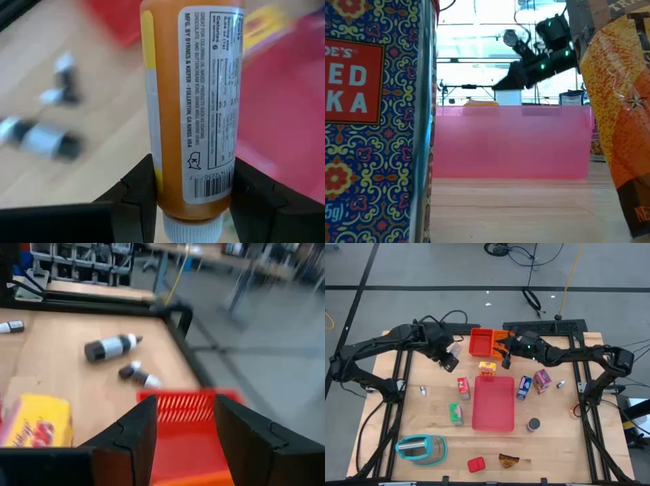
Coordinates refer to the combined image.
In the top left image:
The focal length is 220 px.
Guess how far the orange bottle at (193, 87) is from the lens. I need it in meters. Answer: 0.064
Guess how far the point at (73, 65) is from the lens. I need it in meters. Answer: 0.312
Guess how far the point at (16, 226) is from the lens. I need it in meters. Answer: 0.037
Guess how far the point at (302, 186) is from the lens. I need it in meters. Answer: 0.351
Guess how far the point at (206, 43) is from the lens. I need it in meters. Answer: 0.060
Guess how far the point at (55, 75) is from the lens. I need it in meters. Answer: 0.307
